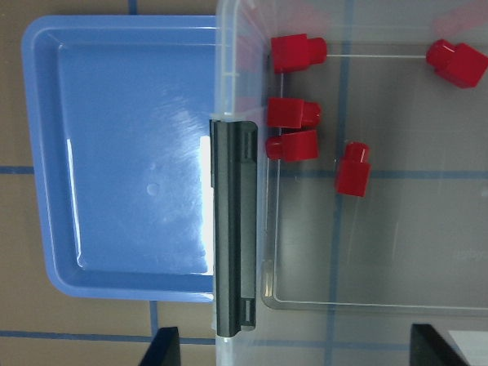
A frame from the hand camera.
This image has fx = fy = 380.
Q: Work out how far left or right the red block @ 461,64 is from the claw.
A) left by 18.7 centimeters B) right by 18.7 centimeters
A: B
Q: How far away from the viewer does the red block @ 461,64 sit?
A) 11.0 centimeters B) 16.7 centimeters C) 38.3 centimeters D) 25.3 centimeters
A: C
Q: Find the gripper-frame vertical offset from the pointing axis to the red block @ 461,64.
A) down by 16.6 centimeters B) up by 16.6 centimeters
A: B
